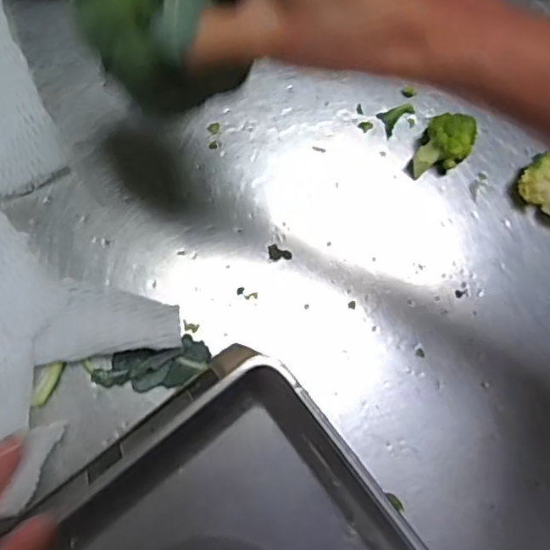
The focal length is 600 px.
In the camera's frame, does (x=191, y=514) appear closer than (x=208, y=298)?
Yes

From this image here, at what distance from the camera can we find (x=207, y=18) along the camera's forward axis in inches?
9.44

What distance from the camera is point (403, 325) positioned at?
1.589 feet

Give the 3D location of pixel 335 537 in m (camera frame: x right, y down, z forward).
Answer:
(0.029, 0.135, 0.354)

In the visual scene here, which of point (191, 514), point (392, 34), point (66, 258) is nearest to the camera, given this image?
point (392, 34)

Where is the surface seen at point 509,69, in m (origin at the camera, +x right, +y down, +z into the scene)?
(0.093, -0.084, 0.242)

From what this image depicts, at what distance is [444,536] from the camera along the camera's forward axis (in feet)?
1.516

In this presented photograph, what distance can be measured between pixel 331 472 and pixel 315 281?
0.546ft

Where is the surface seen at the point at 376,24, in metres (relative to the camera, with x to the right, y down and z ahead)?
(0.041, -0.101, 0.233)

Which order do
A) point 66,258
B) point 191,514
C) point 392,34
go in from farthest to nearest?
point 66,258 → point 191,514 → point 392,34

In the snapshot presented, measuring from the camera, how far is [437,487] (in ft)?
1.535

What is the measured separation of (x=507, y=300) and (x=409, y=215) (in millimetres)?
96

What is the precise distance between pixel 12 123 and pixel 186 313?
0.701 feet

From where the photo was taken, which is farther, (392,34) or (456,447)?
(456,447)

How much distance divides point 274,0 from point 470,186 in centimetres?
32.6

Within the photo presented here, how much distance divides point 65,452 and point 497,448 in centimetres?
31.1

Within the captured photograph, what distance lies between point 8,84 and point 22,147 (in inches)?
2.37

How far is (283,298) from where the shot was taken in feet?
1.583

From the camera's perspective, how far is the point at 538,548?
47.5 cm

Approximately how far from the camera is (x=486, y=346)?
0.493 meters

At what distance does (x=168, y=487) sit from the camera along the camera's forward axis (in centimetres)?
34.6

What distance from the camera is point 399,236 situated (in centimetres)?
50.4

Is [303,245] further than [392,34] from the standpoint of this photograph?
Yes
